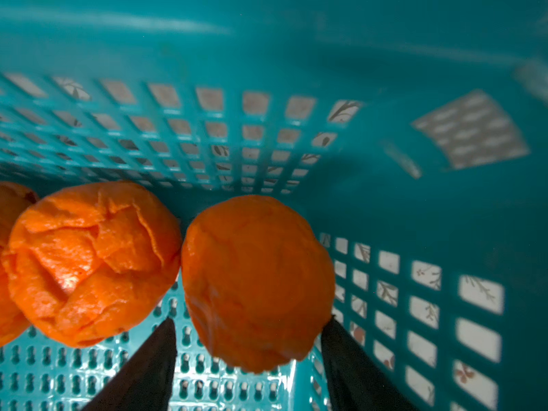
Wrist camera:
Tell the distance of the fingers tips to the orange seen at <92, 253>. ~0.071 metres
